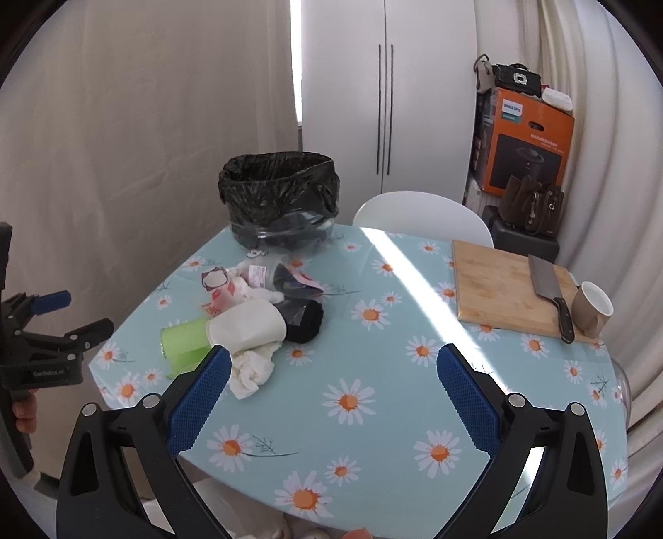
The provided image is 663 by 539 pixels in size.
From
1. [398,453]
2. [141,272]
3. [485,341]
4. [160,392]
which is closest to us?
[398,453]

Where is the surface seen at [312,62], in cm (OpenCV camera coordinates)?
(-10.6, -122.2, 108.4)

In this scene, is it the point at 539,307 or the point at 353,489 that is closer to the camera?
the point at 353,489

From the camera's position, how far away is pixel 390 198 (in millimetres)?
679

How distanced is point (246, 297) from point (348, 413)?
223mm

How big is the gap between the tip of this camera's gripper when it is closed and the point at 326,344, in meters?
0.243

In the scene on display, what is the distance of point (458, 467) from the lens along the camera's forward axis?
0.673 ft

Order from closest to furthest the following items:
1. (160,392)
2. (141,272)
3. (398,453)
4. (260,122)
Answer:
(398,453)
(160,392)
(141,272)
(260,122)

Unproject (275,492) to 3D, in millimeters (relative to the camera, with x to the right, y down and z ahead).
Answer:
(-60, 234, 197)

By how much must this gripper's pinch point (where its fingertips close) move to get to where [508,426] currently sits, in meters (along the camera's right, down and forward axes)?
(0.054, 0.010, -0.075)

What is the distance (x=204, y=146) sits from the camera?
0.731 meters

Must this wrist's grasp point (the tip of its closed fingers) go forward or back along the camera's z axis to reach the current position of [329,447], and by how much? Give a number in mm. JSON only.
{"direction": "forward", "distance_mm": 115}

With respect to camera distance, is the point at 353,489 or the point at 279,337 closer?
the point at 353,489

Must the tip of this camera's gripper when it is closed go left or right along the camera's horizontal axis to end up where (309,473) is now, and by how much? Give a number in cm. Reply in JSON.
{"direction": "left", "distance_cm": 2.4}

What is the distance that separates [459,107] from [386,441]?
1.463 m

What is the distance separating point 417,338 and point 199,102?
0.936 m

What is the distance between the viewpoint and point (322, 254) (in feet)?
1.793

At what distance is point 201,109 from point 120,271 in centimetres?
59.0

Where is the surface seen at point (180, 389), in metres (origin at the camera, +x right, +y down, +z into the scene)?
(-0.053, 0.040, 0.072)

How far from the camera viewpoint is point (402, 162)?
4.319 feet

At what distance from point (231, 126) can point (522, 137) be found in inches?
49.10

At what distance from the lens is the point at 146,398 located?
0.204 ft

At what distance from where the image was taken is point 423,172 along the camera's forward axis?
130.9 centimetres

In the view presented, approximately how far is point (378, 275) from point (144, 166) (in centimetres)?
69.4

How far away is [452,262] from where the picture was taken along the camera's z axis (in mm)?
517

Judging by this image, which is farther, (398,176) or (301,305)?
(398,176)

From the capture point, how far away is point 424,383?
304 mm
